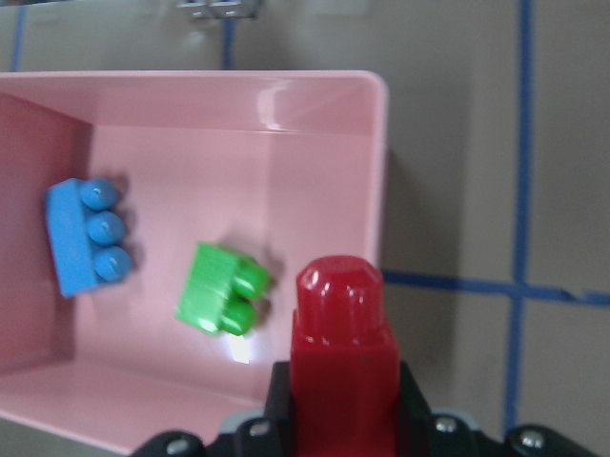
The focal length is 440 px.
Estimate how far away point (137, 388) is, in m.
0.36
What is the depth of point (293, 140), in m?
0.36
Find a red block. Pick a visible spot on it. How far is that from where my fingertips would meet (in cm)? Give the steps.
Where the fingertips would meet: pixel (339, 389), depth ≈ 16.0 cm
Red block: pixel (343, 363), depth ≈ 12.5 cm
Forward = object depth − fingertip depth = 12.5 − 16.0 = -3.5 cm
Right of the fingertips ≈ -0.2 cm
Down from the fingertips ≈ -2.0 cm
Straight-line distance = √(forward² + right² + down²) = √((-3.5)² + (-0.2)² + (-2.0)²) = 4.0 cm
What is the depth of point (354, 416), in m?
0.13
